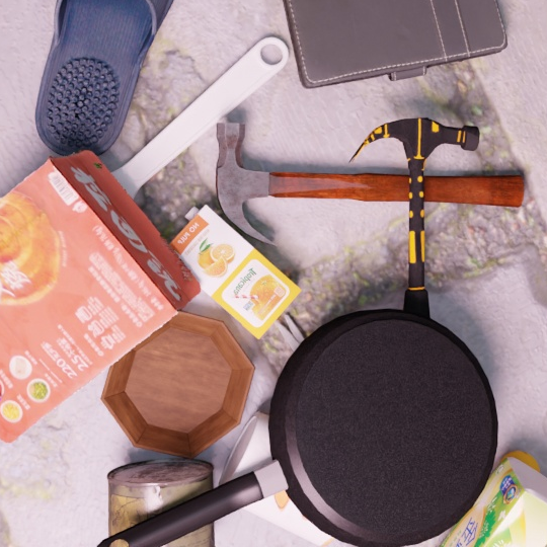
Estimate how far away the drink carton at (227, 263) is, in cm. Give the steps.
Edge pixels: (182, 228), (280, 316)
Physical size across the view ≈ 12.0 cm
Apparent size = √((280 − 182)² + (316 − 228)²) = 132 px
Focal length ≈ 930 px
Depth = focal length × physical size / apparent size = 930 × 12.0 / 132 = 84.5 cm
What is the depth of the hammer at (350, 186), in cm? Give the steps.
Edge pixels: (218, 150), (521, 206)
Physical size across the view ≈ 29.4 cm
Apparent size = √((521 − 218)² + (206 − 150)²) = 308 px
Depth = focal length × physical size / apparent size = 930 × 29.4 / 308 = 88.8 cm
